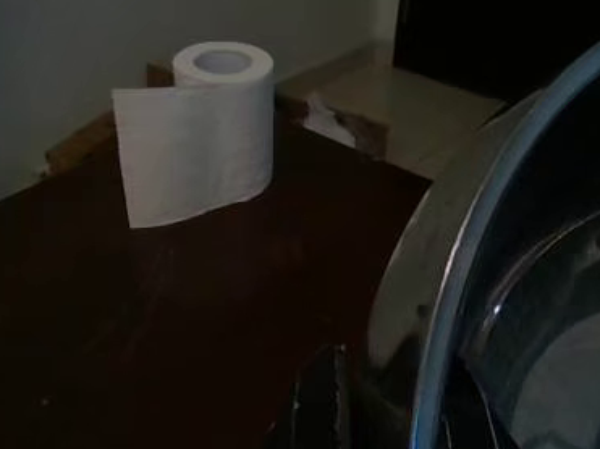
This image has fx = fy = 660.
* **the point at (325, 401) distance from viewpoint:** 0.080 m
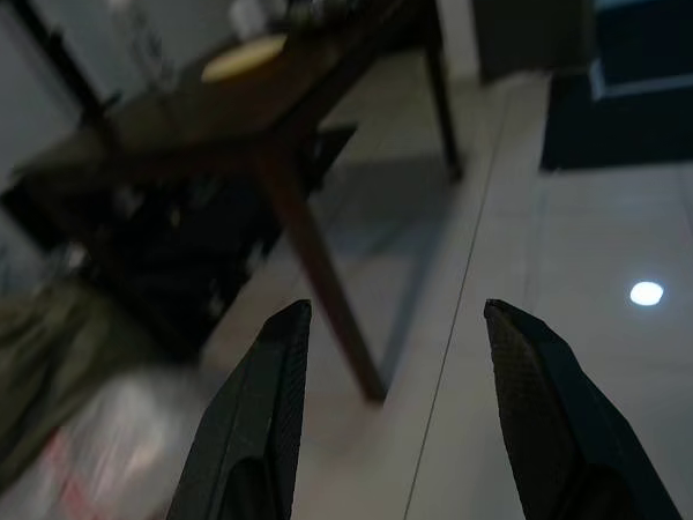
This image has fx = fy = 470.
* **the point at (396, 0) distance from viewpoint:** 1.150 m
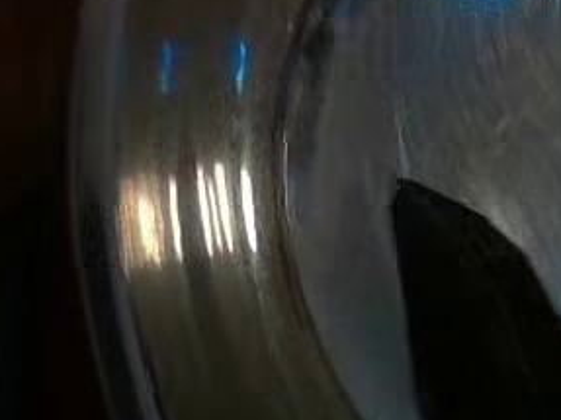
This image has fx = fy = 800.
* **the point at (292, 413) distance from viewpoint:** 0.117 m
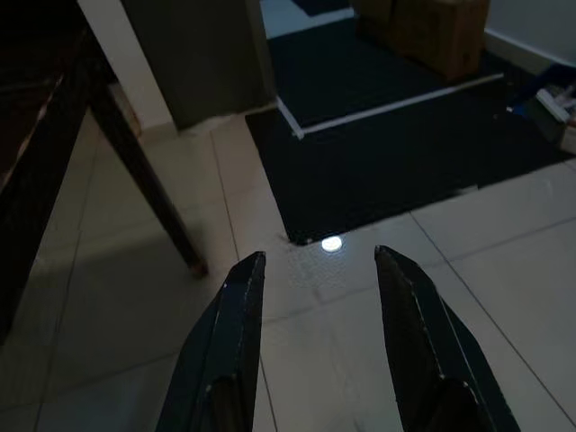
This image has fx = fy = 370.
* **the point at (346, 349) distance from viewpoint:** 0.857 m
